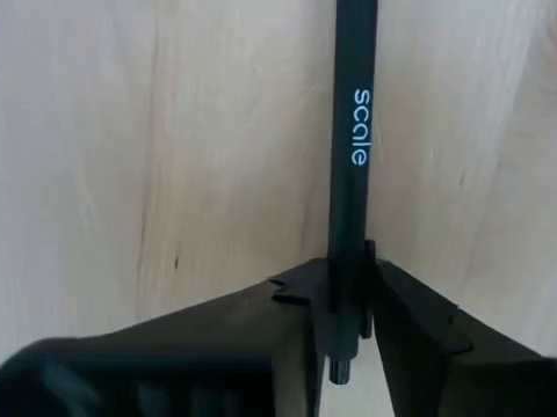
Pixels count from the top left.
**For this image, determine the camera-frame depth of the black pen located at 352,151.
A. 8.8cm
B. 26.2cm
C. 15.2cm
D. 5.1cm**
A

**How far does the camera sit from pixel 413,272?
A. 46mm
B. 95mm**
B

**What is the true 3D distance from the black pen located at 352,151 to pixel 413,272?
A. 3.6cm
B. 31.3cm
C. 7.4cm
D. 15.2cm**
A

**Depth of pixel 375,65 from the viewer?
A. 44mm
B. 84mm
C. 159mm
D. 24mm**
B

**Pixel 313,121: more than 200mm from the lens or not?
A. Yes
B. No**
B

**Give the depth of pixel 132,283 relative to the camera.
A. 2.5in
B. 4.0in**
B

